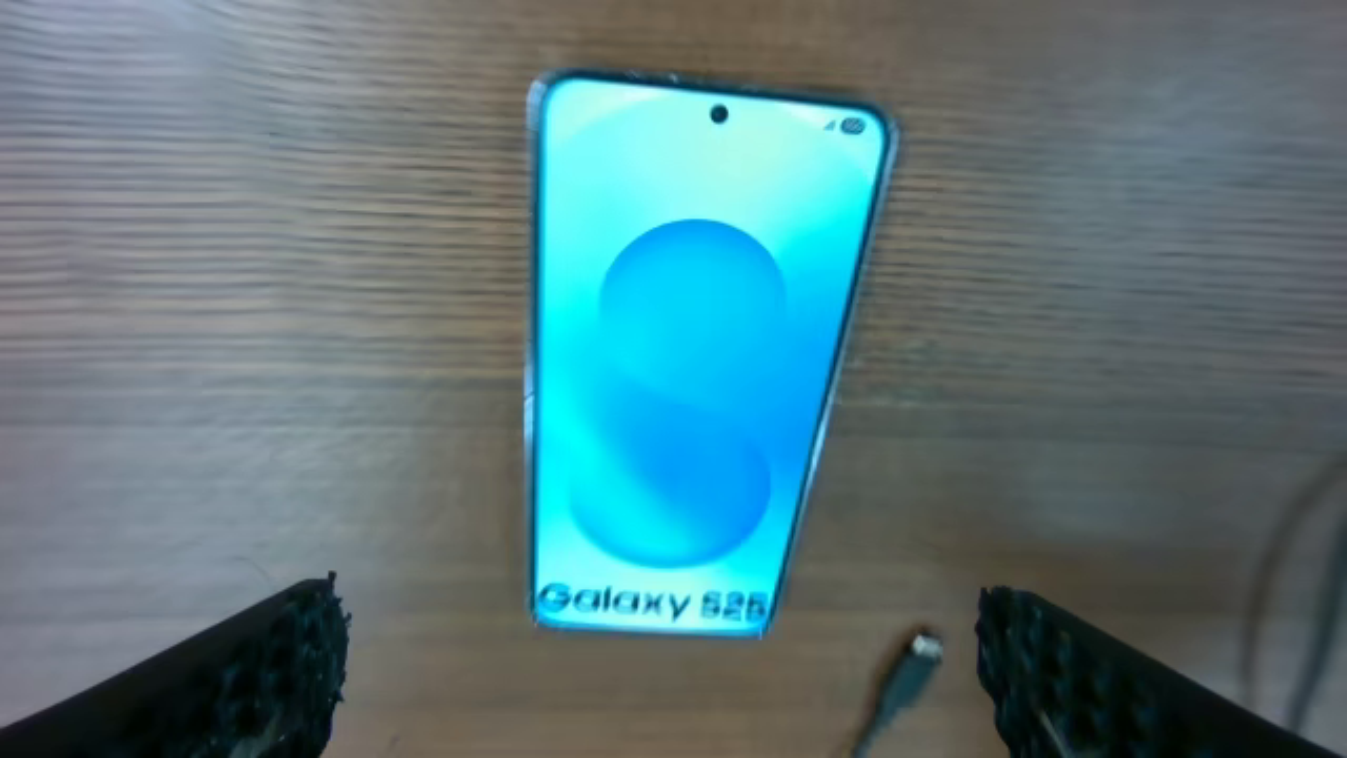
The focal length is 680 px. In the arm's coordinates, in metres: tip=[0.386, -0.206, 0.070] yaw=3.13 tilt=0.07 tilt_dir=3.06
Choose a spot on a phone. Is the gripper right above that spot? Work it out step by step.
Phone: at (685, 361)
Spot straight below the gripper: (649, 388)
Error right in the picture ≈ 0.008 m
Error up in the picture ≈ 0.007 m
Picture right, in the arm's axes = (cos(yaw), sin(yaw)) = (cos(3.13), sin(3.13)) = (-1.000, 0.012)
Picture up, in the arm's axes = (-sin(yaw), cos(yaw)) = (-0.012, -1.000)
Move = error right * picture right + error up * picture up = 0.008 * (-1.000, 0.012) + 0.007 * (-0.012, -1.000) = (-0.008, -0.007) m
Goal = tip + move = (0.386, -0.206) + (-0.008, -0.007) = (0.378, -0.213) m
Distance to move = sqrt((-0.008)^2 + (-0.007)^2) = 0.011 m
Lined up (within 0.02 m)? 0.011 < 0.02, so yes
